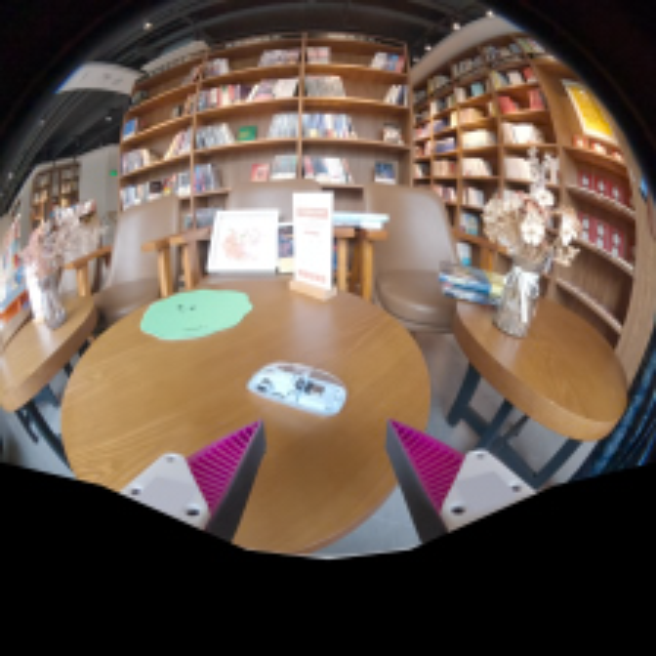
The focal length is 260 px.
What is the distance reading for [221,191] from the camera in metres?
1.725

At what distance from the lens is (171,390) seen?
0.914 ft

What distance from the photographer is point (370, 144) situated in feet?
5.436

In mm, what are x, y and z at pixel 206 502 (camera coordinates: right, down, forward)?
(-45, 64, 69)

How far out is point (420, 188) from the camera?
1090mm

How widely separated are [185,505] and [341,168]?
2.085 meters

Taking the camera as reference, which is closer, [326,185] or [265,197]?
[265,197]

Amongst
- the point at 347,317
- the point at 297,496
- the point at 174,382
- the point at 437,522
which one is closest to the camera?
the point at 437,522

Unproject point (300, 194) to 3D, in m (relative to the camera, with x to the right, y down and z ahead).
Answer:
(-0.058, -0.271, 0.475)

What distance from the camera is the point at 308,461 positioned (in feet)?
0.708

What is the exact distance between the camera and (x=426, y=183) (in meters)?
3.422

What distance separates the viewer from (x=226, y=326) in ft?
1.386

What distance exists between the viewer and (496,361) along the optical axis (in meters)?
0.358

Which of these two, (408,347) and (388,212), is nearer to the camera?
(408,347)

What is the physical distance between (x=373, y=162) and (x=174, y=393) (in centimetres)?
230.5

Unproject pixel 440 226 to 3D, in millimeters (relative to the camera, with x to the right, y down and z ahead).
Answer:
(552, -492, 1106)

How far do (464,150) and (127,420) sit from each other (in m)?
3.362

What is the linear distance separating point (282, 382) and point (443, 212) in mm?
1214

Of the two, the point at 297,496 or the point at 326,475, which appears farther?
the point at 326,475

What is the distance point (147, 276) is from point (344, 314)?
1.104m

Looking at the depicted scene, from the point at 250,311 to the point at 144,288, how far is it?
77.3cm

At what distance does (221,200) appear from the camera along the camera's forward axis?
1.945m

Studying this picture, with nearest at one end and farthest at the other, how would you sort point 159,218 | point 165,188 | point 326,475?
point 326,475 → point 159,218 → point 165,188
